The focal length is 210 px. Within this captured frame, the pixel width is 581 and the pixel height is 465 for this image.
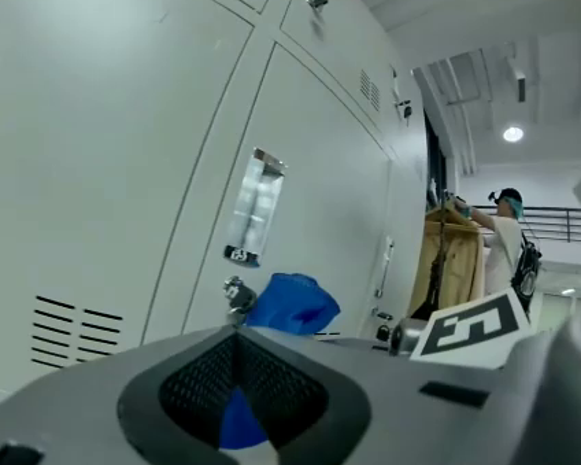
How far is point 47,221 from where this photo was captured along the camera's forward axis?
0.075 m

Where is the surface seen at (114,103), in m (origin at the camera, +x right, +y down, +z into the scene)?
(-0.120, -0.094, 0.096)

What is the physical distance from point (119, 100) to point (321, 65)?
0.268 m

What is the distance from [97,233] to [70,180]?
42 millimetres

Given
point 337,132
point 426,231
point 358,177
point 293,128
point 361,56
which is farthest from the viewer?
point 426,231

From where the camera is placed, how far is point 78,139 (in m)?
0.083

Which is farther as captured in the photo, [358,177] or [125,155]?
[358,177]

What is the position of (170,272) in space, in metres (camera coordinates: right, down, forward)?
(-0.090, 0.032, 0.139)

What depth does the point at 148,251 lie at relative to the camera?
12.6cm

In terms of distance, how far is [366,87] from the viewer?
34.1cm

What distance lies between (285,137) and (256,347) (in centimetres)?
19.5

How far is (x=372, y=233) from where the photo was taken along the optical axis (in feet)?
1.136

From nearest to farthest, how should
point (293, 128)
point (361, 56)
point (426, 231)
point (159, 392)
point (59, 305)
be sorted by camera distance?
point (159, 392) → point (59, 305) → point (293, 128) → point (361, 56) → point (426, 231)

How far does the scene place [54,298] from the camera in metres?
0.079

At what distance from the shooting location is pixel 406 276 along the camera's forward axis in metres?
0.495

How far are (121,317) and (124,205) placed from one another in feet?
0.280

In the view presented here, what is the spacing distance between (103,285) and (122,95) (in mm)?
143

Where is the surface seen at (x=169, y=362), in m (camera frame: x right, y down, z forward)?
(-0.041, 0.049, 0.060)

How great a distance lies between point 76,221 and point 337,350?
0.168m

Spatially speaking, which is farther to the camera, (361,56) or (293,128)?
(361,56)

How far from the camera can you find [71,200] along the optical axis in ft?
0.281

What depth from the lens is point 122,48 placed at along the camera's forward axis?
9.1cm

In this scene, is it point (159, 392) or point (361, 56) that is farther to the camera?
point (361, 56)
